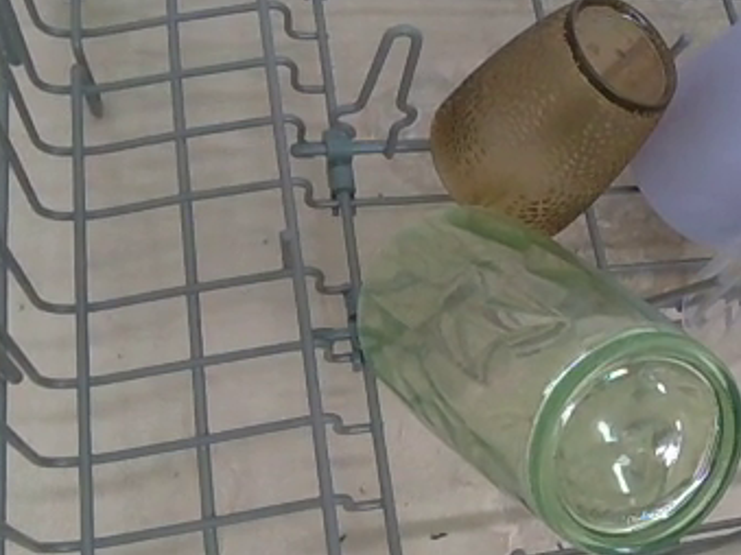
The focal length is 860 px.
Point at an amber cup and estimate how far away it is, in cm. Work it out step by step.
Location: (536, 132)
Endpoints: (466, 204), (648, 22)
Apparent size = sqrt((648 - 466)**2 + (204 - 22)**2) = 257 px
Physical size ~ 9.6 cm
Depth = focal length * physical size / apparent size = 860 * 9.6 / 257 = 32.1 cm
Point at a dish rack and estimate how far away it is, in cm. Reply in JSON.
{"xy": [191, 162], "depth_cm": 38.5}
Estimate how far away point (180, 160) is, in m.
0.35
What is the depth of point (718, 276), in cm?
34.2
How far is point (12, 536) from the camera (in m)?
0.26
